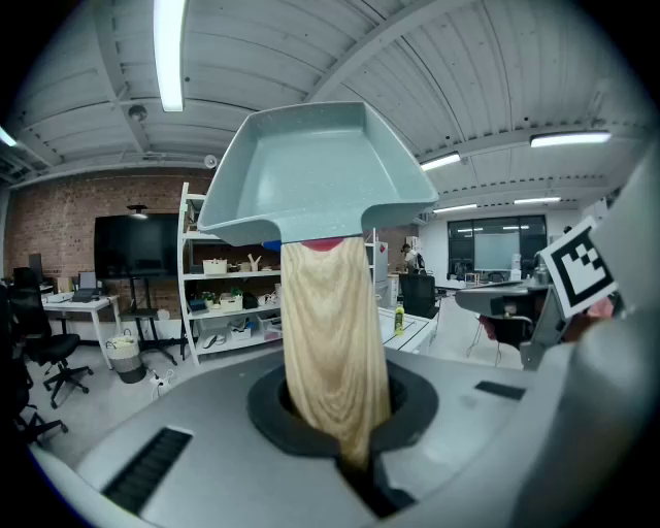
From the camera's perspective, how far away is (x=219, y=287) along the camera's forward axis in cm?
197.6

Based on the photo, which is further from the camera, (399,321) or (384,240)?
(384,240)

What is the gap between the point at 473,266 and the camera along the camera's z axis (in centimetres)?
428.4

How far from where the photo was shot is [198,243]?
1.77 meters

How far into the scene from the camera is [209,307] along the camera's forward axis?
1569 mm

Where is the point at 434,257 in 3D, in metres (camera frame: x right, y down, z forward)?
(3.920, -0.225, 5.349)

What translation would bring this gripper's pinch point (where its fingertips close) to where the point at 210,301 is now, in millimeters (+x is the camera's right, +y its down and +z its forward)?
(-1508, 424, 1508)

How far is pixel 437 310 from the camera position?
6.250 feet

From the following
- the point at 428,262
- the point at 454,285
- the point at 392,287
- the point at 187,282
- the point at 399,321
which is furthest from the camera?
the point at 428,262

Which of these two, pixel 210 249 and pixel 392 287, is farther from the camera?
pixel 392 287

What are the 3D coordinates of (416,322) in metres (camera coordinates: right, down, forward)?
(0.535, 0.378, 0.891)

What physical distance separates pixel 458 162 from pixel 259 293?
414.8cm

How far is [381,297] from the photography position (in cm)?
276.9

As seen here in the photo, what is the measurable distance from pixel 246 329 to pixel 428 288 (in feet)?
7.77

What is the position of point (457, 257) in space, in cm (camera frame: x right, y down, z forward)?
(449.8, -21.2, 473.2)

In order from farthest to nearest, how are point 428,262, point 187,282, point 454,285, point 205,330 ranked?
point 428,262
point 454,285
point 205,330
point 187,282

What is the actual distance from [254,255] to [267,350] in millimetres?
1421

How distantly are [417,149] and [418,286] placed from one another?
2139mm

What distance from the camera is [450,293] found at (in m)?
4.53

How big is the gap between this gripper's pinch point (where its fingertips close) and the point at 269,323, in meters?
1.96

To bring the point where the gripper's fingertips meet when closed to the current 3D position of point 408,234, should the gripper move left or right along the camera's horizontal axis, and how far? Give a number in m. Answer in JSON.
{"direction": "right", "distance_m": 2.732}

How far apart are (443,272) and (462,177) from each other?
3.67 meters

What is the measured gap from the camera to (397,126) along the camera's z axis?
1.58 m

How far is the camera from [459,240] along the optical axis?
4655 millimetres

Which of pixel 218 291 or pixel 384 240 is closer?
pixel 218 291

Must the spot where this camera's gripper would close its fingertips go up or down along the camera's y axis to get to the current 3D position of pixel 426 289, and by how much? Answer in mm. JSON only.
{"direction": "down", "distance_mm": 286}

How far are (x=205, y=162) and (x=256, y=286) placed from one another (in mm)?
1833
